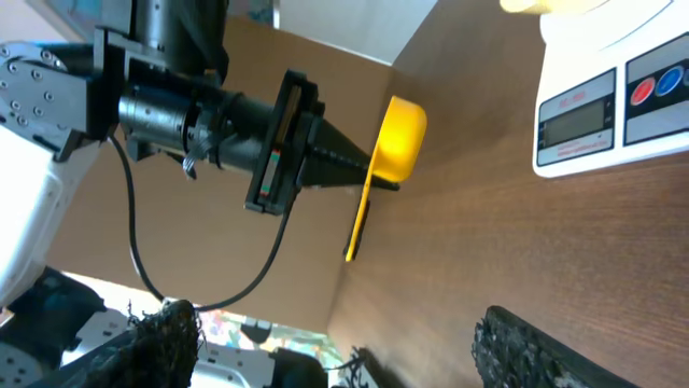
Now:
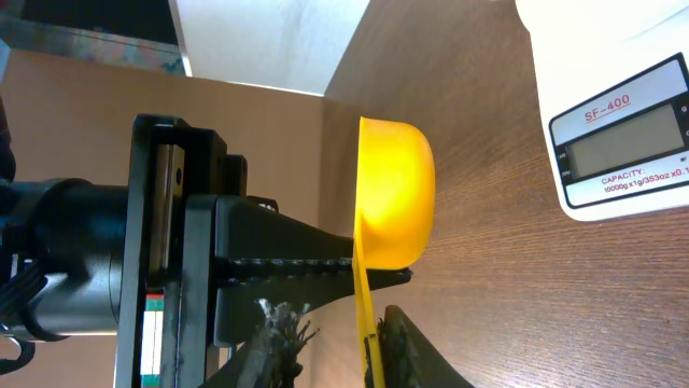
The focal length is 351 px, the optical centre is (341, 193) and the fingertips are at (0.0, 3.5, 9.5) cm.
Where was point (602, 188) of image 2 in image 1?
[557, 153]
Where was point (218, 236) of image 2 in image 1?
[310, 134]
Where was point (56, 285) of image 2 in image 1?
[231, 138]
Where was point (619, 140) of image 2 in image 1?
[573, 121]
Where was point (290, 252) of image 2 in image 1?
[340, 152]
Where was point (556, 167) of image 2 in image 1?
[536, 137]
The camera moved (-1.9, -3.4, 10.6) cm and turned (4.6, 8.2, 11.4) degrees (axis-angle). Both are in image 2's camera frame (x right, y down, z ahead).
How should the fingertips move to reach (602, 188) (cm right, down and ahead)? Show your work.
Same point in image 1: (557, 153)
Lens distortion: small
With the camera's turn undone = (557, 153) rotated by (-4.6, -8.2, -11.4) degrees = (483, 149)
Shift in x = 483 - 602 = -119 px
Pixels from centre = 483 - 341 = 142 px
Depth = (focal length * move right - pixels from centre * move ahead) / shift = (351 * (-1.9) - 142 * 10.6) / (-119) = (-666.9 - 1505.2) / (-119) = -2172.1 / (-119) = 18.3 cm
Right of the camera ≈ 13.8 cm
Down from the camera ≈ -0.3 cm
From the fingertips = (right, down, depth) - fingertips = (13.8, -0.3, 18.3) - (0.0, 3.5, 9.5) = (13.8, -3.8, 8.8) cm
Is that point where the fingertips would close? no
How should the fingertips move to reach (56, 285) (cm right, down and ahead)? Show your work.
Same point in image 1: (231, 138)
Lens distortion: small
With the camera's turn undone = (231, 138) rotated by (-4.6, -8.2, -11.4) degrees = (168, 193)
Shift in x = 168 - 56 = 112 px
Pixels from centre = 168 - 341 = -173 px
Depth = (focal length * move right - pixels from centre * move ahead) / shift = (351 * (-1.9) - (-173) * 10.6) / 112 = (-666.9 - (-1833.8)) / 112 = 1166.9 / 112 = 10.4 cm
Right of the camera ≈ -8.6 cm
Down from the camera ≈ 2.8 cm
From the fingertips = (right, down, depth) - fingertips = (-8.6, 2.8, 10.4) - (0.0, 3.5, 9.5) = (-8.6, -0.7, 0.9) cm
Is that point where the fingertips would close? no
